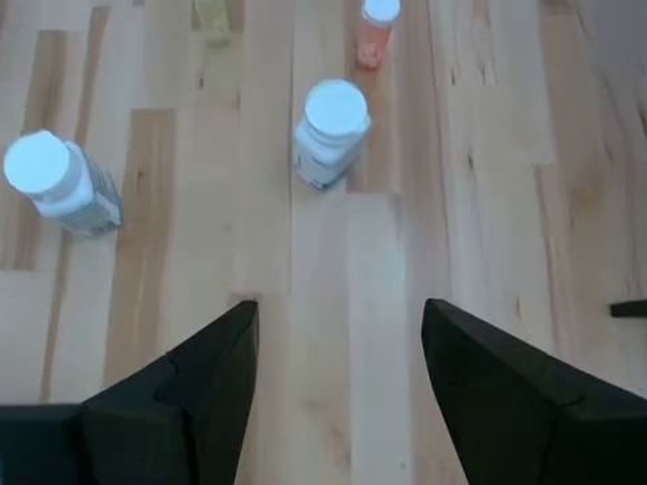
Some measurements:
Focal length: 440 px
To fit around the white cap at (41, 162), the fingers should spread 42 mm.
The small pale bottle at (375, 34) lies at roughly 331 mm from the camera.
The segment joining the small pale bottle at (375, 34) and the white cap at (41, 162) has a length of 250 mm.
